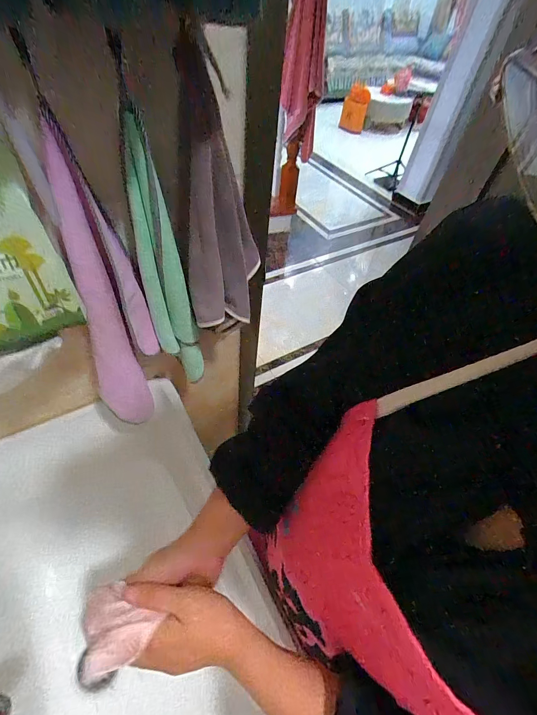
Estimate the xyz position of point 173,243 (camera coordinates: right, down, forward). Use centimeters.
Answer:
(-12.8, -15.4, 44.1)

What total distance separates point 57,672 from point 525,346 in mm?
702

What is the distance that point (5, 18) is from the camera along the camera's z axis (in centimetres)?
23.4

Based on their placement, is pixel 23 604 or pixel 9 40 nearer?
pixel 9 40

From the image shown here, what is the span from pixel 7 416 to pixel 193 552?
40.0 cm

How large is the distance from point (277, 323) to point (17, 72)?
544 mm

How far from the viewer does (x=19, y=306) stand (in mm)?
318

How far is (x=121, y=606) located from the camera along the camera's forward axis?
320 mm

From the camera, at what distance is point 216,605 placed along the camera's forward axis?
32.0 cm

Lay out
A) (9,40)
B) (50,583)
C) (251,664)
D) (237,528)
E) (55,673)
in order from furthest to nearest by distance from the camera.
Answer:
1. (50,583)
2. (55,673)
3. (237,528)
4. (251,664)
5. (9,40)

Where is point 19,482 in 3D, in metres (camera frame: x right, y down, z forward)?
(-0.400, 0.202, 0.524)

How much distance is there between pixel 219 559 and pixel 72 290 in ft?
1.095

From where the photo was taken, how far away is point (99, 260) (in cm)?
37.6

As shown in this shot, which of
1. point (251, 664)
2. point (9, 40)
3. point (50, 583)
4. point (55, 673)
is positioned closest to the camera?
point (9, 40)

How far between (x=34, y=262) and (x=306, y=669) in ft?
1.459

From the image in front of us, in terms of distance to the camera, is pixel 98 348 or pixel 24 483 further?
pixel 24 483

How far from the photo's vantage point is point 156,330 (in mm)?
490

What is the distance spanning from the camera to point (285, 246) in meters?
0.616

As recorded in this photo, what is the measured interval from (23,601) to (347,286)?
2.574ft

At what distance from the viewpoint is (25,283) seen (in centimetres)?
30.8

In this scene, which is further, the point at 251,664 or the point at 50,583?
the point at 50,583

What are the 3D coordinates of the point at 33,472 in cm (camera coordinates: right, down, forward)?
(-38.4, 18.9, 53.3)

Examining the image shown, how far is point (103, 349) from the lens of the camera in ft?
1.413
